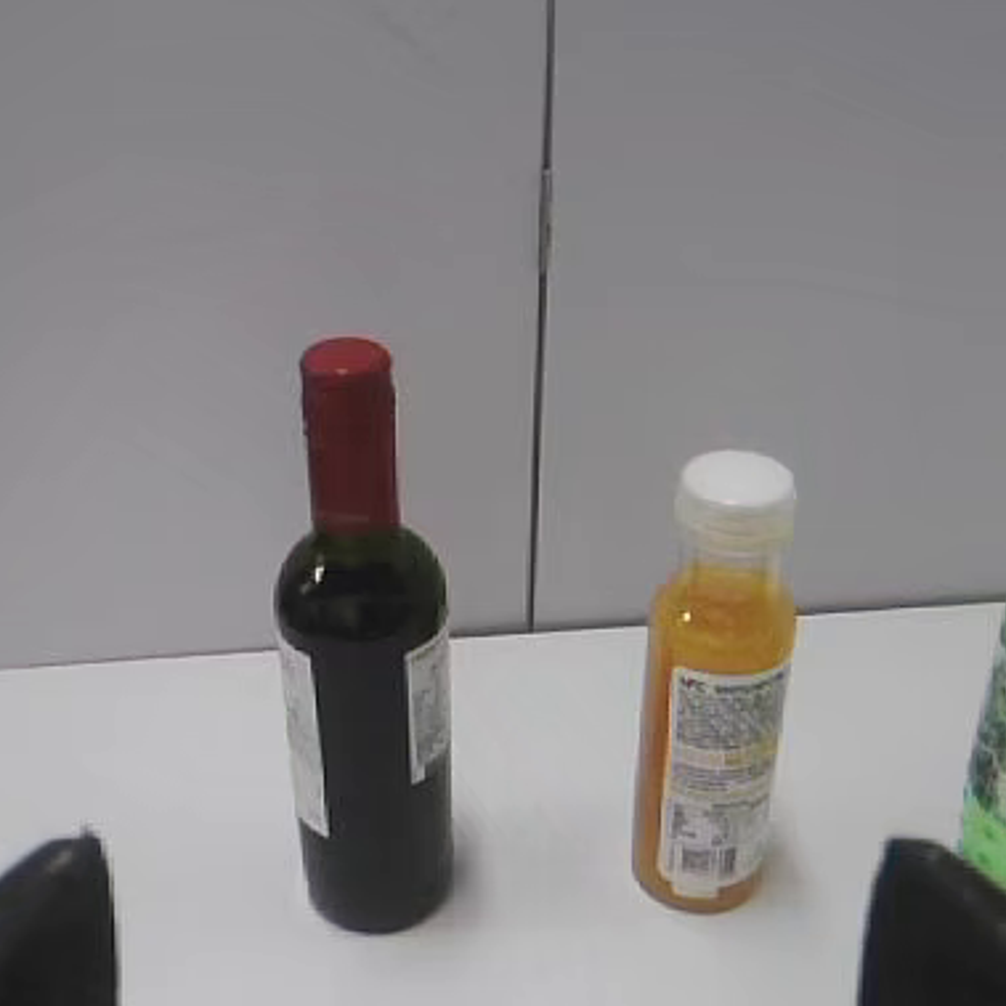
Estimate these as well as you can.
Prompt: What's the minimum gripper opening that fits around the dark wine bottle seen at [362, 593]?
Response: Roughly 55 mm.

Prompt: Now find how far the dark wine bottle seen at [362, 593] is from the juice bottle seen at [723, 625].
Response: Roughly 118 mm.

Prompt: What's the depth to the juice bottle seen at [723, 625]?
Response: Roughly 424 mm.

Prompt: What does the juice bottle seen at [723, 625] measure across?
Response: Roughly 46 mm.

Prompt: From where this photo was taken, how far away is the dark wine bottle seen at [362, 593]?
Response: Roughly 407 mm.

